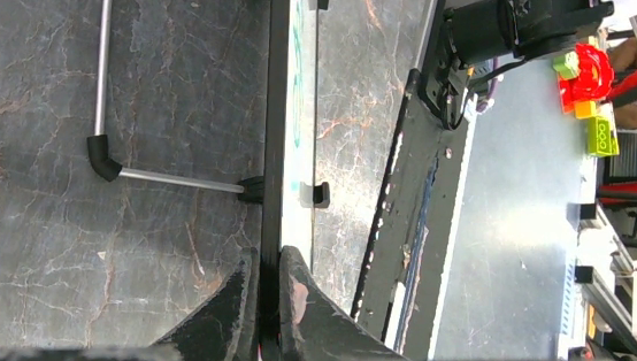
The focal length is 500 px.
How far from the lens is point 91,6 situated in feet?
0.87

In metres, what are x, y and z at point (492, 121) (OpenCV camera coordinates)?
(0.216, -0.073, 0.644)

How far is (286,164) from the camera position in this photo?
0.458 ft

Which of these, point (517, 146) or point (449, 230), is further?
point (517, 146)

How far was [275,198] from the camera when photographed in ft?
0.45

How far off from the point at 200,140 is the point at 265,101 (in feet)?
0.21

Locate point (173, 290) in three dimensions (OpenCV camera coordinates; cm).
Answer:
(-8.6, 6.5, 28.4)

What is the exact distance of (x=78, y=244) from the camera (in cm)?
24.6

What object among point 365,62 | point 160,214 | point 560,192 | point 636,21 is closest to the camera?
point 160,214

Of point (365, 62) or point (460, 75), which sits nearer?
point (365, 62)

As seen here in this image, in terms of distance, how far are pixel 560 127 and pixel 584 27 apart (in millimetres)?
412

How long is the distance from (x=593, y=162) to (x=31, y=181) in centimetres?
97.8

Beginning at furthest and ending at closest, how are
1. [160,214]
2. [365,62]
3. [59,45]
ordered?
[365,62] → [160,214] → [59,45]

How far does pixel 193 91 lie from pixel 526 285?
21.34 inches

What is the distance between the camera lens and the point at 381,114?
0.46 metres

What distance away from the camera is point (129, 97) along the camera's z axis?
0.905 ft

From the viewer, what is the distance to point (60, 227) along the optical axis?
0.24 m

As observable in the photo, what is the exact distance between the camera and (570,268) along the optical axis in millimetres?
812

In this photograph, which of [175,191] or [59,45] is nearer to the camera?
[59,45]

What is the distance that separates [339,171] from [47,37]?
0.774ft

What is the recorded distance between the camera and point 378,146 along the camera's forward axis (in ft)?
1.49

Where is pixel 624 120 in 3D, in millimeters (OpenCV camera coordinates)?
(2030, -398, 3493)

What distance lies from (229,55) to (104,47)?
8.9 centimetres
